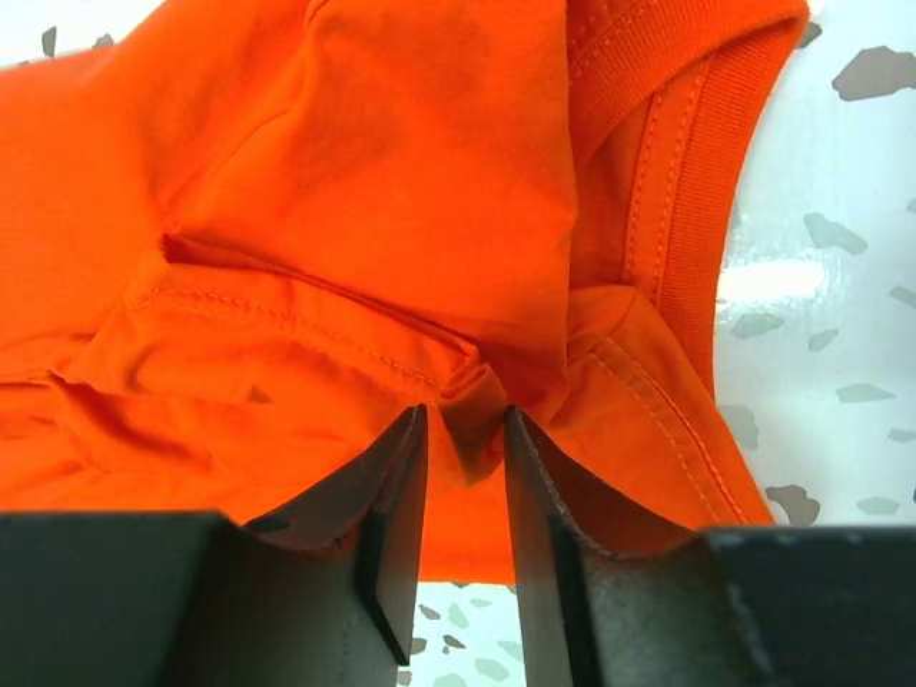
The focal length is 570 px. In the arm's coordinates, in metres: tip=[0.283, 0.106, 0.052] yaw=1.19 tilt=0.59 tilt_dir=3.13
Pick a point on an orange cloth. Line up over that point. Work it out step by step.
Orange cloth: at (294, 221)
Where the gripper would land: (464, 420)
Offset right in the picture ≈ -0.056 m
Offset up in the picture ≈ 0.049 m
Picture right, in the arm's axes = (cos(yaw), sin(yaw)) = (cos(1.19), sin(1.19)) = (0.372, 0.928)
Picture up, in the arm's axes = (-sin(yaw), cos(yaw)) = (-0.928, 0.372)
Move = offset right * picture right + offset up * picture up = -0.056 * (0.372, 0.928) + 0.049 * (-0.928, 0.372) = (-0.066, -0.034) m
Goal = tip + move = (0.283, 0.106) + (-0.066, -0.034) = (0.217, 0.072) m
Distance to move = sqrt((-0.066)^2 + (-0.034)^2) = 0.074 m
Lined up before the move (within 0.02 m)? 0.074 >= 0.02, so no
